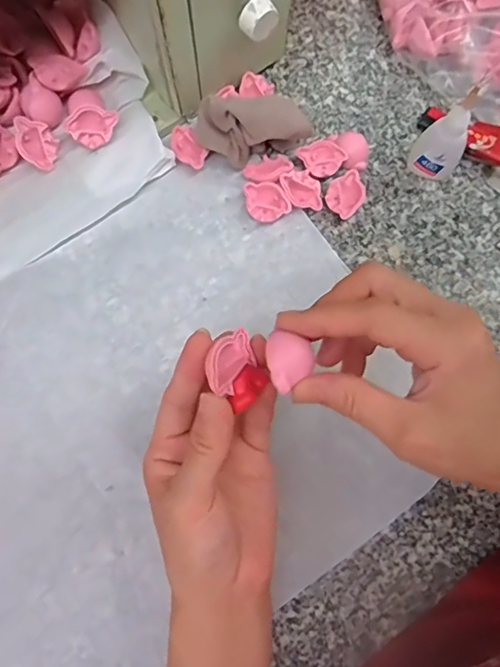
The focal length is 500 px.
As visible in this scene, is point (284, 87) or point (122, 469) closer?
point (122, 469)

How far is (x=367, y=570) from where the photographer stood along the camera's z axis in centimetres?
33.2

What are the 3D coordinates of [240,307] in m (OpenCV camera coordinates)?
(-0.007, -0.019, 0.370)

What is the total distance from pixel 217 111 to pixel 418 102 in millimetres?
173

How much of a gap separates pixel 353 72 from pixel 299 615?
1.362 feet

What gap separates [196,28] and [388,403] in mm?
270

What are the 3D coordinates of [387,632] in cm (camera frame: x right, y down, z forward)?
(8.9, 19.4, 32.4)

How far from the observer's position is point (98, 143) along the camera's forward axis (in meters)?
0.37

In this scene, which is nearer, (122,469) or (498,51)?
(122,469)

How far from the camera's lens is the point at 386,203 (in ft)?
1.29

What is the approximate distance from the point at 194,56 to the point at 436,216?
214 millimetres

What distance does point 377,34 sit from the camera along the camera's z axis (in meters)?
0.43

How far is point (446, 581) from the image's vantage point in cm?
33.1

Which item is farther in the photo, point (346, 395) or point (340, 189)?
point (340, 189)

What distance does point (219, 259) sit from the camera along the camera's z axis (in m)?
0.38

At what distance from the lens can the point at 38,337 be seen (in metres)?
0.36

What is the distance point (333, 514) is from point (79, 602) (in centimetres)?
17.4

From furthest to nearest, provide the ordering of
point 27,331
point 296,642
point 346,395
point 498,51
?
point 498,51
point 27,331
point 296,642
point 346,395

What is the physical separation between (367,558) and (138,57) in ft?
1.29

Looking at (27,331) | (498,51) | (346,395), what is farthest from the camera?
(498,51)

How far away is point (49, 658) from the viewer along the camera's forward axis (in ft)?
1.03

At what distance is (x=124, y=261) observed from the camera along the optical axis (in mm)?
376

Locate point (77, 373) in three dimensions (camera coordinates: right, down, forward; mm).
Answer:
(-122, 29, 353)
